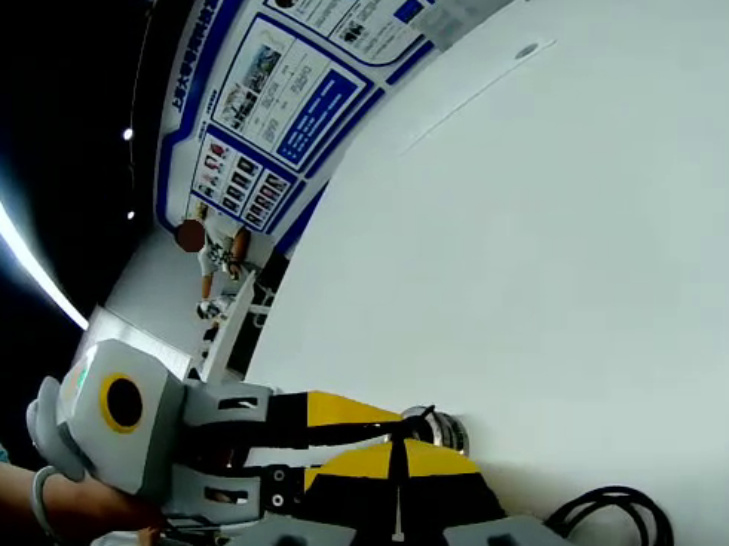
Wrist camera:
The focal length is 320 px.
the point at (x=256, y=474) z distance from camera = 5 inches
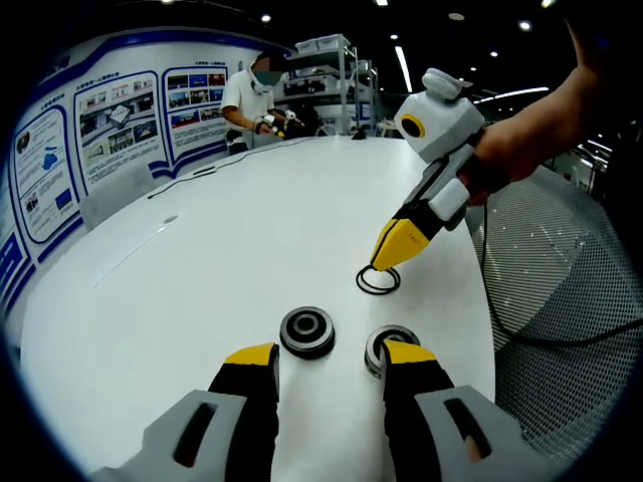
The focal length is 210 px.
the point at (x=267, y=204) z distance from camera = 16 inches
